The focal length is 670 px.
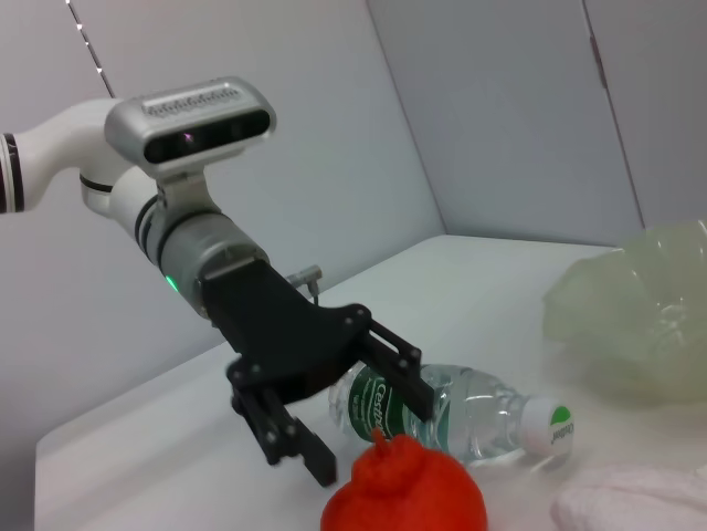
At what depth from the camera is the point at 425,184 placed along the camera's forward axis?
1.004 meters

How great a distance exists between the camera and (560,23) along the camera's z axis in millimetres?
621

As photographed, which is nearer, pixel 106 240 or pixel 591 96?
pixel 591 96

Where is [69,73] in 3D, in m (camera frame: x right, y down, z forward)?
(-0.341, -0.226, 0.789)

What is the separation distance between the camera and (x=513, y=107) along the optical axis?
74.1 centimetres

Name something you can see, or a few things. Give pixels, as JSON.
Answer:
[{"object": "orange", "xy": [403, 499]}]

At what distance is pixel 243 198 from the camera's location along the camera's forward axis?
0.897m

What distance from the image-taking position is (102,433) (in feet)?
2.425

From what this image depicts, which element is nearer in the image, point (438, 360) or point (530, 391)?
point (530, 391)

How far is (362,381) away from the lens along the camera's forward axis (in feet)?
1.531

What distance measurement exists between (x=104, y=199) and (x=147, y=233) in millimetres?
72

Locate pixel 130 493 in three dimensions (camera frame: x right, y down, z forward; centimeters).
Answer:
(-19.6, 19.3, 57.6)

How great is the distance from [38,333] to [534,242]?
607 millimetres

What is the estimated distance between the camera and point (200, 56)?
847 millimetres

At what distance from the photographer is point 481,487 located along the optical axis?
1.346 ft

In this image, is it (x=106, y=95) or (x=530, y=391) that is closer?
(x=530, y=391)

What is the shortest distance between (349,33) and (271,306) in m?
0.657

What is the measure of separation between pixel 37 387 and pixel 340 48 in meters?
0.586
